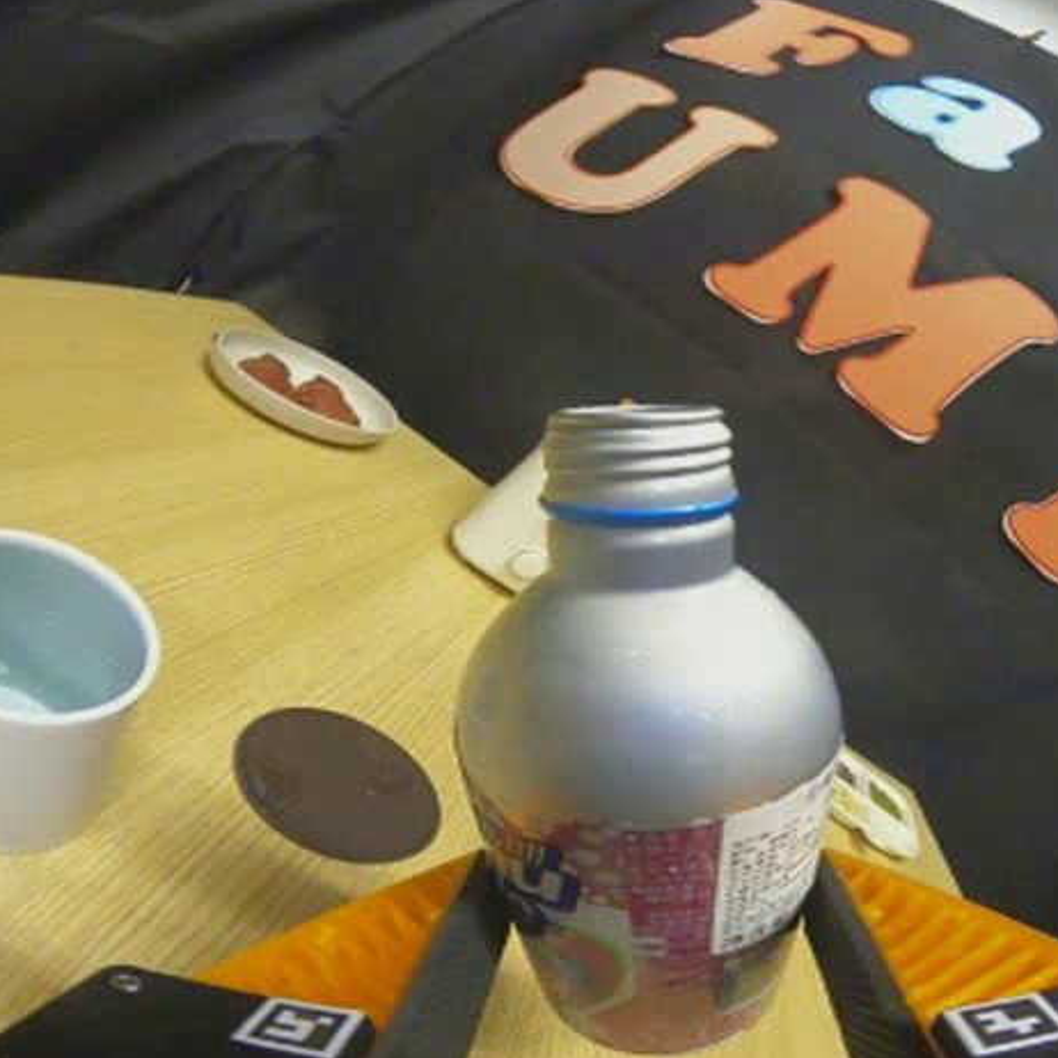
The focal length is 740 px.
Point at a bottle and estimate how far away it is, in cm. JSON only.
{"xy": [649, 738], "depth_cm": 10.3}
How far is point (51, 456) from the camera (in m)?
0.308
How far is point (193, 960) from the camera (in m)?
0.170
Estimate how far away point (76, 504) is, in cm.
30.3
